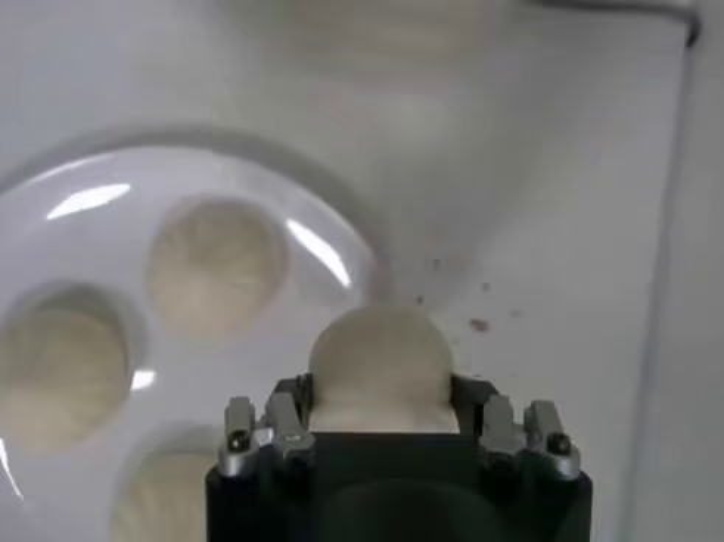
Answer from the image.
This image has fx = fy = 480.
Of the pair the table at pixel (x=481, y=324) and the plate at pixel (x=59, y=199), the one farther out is the table.
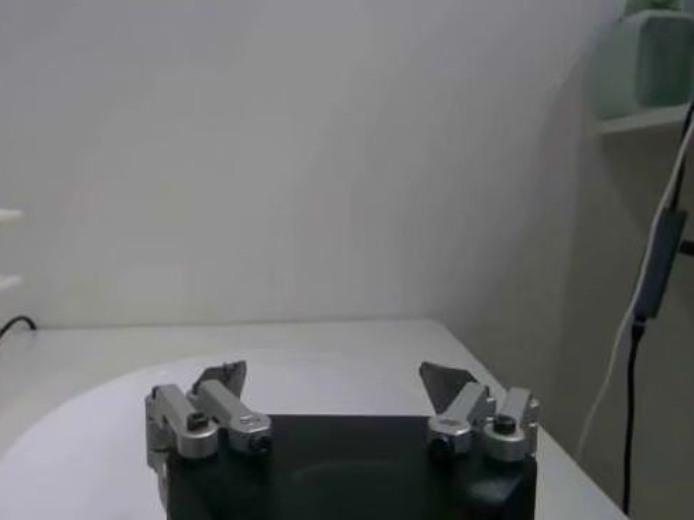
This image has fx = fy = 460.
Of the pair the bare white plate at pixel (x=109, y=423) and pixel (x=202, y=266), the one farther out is pixel (x=202, y=266).
